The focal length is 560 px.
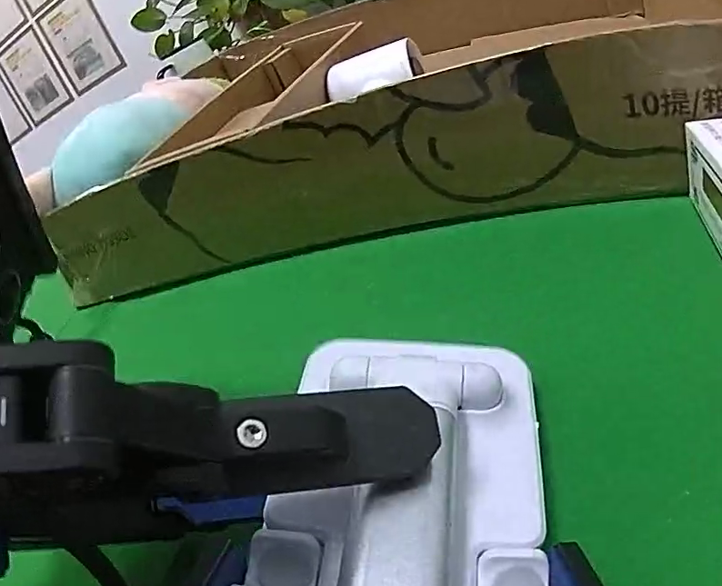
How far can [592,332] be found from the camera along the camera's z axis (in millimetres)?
170

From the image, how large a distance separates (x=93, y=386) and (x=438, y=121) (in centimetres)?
18.5

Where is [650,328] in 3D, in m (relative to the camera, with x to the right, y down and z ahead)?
(0.092, 0.008, 0.162)

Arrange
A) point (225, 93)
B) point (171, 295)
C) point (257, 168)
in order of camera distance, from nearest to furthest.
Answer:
point (257, 168) → point (171, 295) → point (225, 93)

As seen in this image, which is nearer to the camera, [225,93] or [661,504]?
[661,504]

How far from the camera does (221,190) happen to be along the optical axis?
259mm

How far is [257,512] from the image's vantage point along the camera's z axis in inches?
5.08

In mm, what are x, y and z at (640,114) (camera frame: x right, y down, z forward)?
(108, -76, 195)

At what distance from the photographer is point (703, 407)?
0.132 meters

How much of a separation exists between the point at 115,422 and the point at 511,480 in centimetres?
9.1

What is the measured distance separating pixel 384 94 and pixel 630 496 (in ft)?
0.559

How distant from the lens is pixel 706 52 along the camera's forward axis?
0.558 feet

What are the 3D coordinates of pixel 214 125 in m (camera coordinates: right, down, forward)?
(-0.097, -0.114, 0.355)

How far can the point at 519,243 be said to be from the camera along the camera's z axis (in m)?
0.223

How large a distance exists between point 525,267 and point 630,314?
1.94 inches

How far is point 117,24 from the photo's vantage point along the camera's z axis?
4.561ft

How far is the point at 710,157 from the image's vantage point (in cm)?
16.5

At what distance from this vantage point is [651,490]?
12.0 cm

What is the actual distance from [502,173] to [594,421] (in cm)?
12.1

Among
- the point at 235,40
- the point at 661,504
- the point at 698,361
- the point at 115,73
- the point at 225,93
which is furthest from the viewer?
the point at 115,73

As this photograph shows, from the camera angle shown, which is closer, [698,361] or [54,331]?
[698,361]

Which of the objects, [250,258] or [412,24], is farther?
[412,24]

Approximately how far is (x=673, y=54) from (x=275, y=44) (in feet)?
1.526
